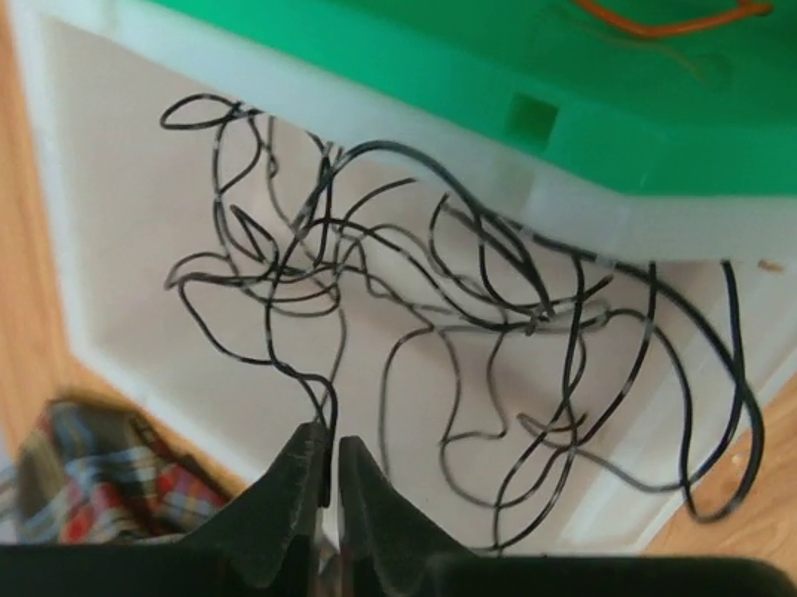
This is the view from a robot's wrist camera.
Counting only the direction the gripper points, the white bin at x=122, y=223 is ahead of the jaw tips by 6.9 cm.
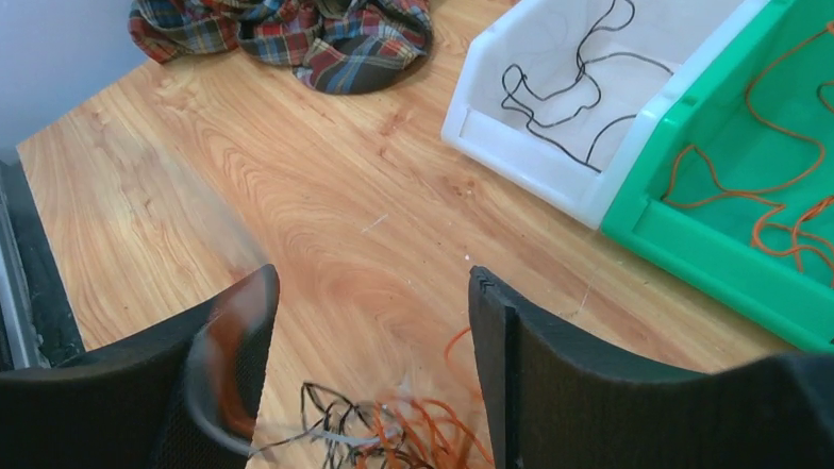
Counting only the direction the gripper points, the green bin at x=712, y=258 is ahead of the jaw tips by 4.4 cm.
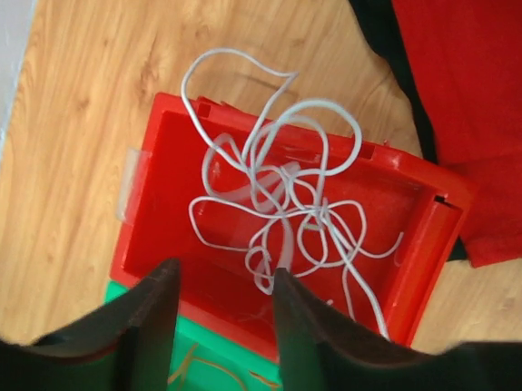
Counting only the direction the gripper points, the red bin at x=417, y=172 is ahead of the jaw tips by 5.5 cm.
